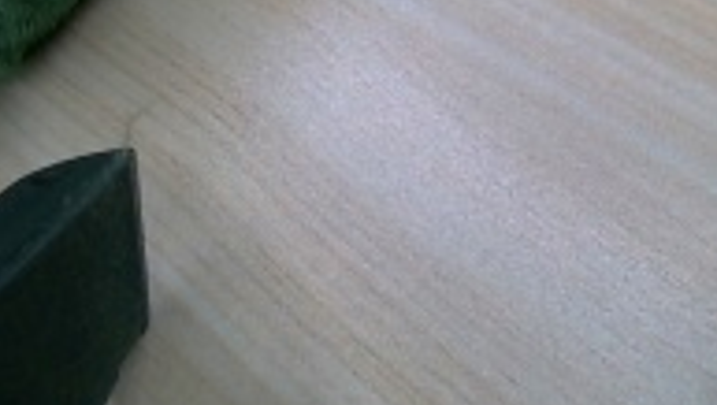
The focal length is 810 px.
Where along the depth axis is pixel (629, 362), counting from the camera in centimetres? -> 9.7 cm.
the depth at pixel (570, 113) in centimetres? -> Close to 11.0 cm.
Depth reading at pixel (143, 358) in centimetres? -> 10.2 cm from the camera.
Give an estimate of the distance between pixel (362, 221) and pixel (113, 172). (Unit: centimetres) -> About 3.7 cm, straight-line.
